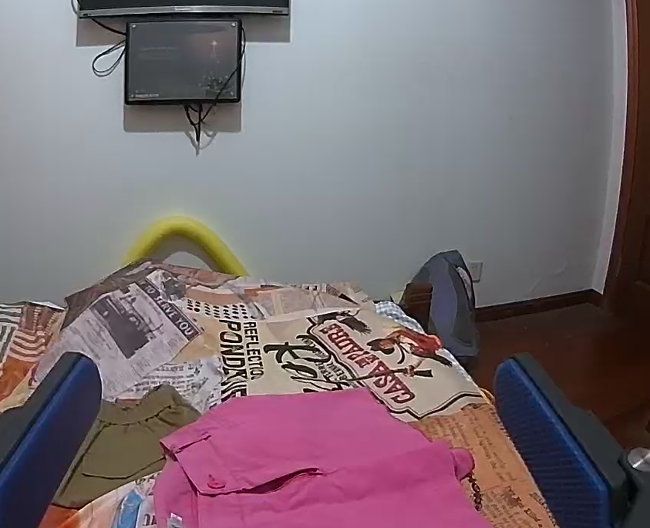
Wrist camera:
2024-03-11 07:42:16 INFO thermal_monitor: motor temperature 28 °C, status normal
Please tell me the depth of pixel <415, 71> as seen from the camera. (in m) The camera's distance to pixel <415, 71> comes out to 1.72 m.
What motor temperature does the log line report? 28 °C
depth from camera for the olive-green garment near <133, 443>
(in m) From the lens, the olive-green garment near <133, 443> is about 0.59 m away.
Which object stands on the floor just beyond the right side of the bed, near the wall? It is a grey and dark backpack.
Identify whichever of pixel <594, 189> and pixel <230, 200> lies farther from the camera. Comparing how far pixel <594, 189> and pixel <230, 200> are from the camera, the farther is pixel <594, 189>.
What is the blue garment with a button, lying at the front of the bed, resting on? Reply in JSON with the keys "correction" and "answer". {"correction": "The garment is pink, not blue", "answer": "a cover with a printed pattern"}
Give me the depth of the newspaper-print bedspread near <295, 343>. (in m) Seen from the camera, the newspaper-print bedspread near <295, 343> lies at a depth of 0.85 m.
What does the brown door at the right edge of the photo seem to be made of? Wood
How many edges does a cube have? A cube has 12 edges.
